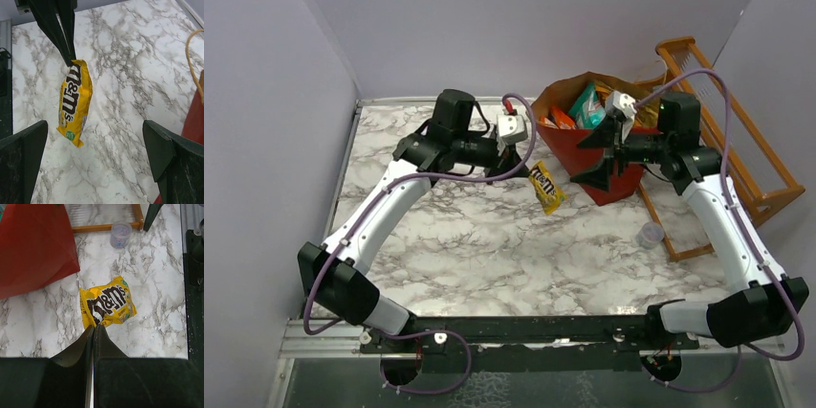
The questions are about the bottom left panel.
Depth estimate for the spot at pixel column 60, row 218, please.
A: 37.8 cm B: 21.7 cm C: 12.4 cm D: 7.1 cm
-> A
Tell me the distance from the viewpoint to the packet near column 108, row 305.
A: 16.1 cm B: 25.9 cm
-> A
Which one's nearer, the spot at pixel column 83, row 310 or the spot at pixel column 63, row 348?
A: the spot at pixel column 83, row 310 B: the spot at pixel column 63, row 348
-> A
